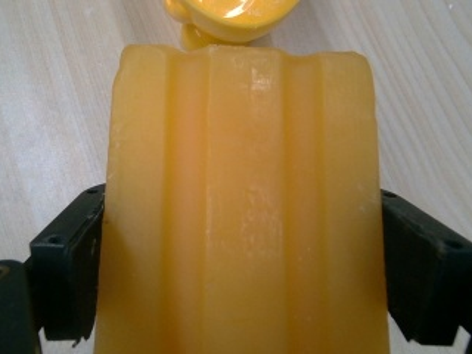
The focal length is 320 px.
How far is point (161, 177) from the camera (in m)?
0.077
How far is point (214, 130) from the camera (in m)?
0.077
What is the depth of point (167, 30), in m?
0.183
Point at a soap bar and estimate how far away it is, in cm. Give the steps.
Pixel: (241, 269)
Edges: (106, 199), (379, 199)
Span in pixels = 379 - 106 = 273 px
Actual span ≈ 6.5 cm
Depth = focal length × actual span / span in pixels = 320 × 6.5 / 273 = 7.6 cm
